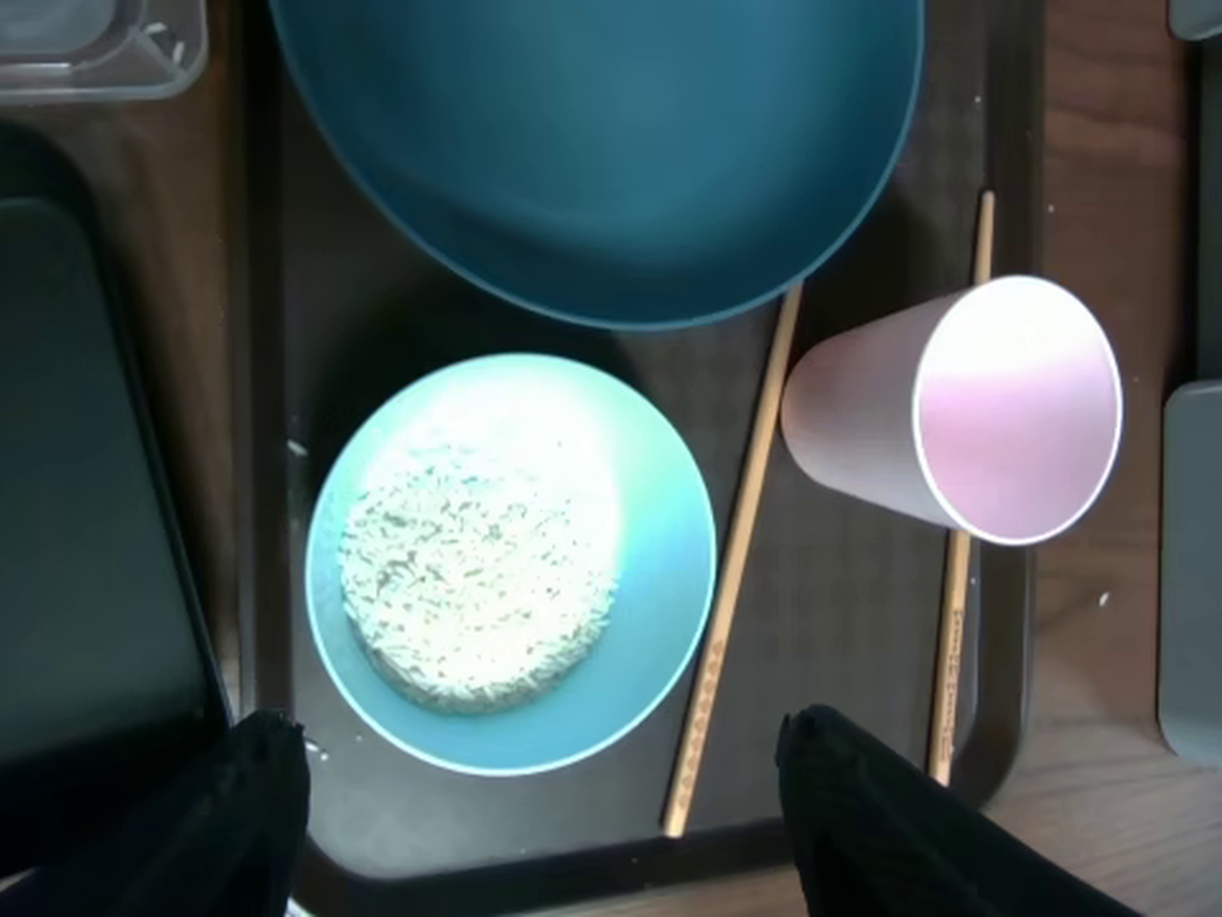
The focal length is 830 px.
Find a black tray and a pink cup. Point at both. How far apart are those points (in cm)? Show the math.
Black tray: at (446, 841), depth ≈ 27.9 cm
Pink cup: at (950, 416), depth ≈ 28.8 cm
Gap across the image ≈ 22.7 cm
Depth gap = 28.8 - 27.9 = 0.9 cm
Straight-line distance = √(gap across the image² + depth gap²) = √(22.7² + 0.9²) = 22.7 cm
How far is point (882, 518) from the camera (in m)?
0.324
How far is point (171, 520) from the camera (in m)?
0.247
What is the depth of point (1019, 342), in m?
0.252
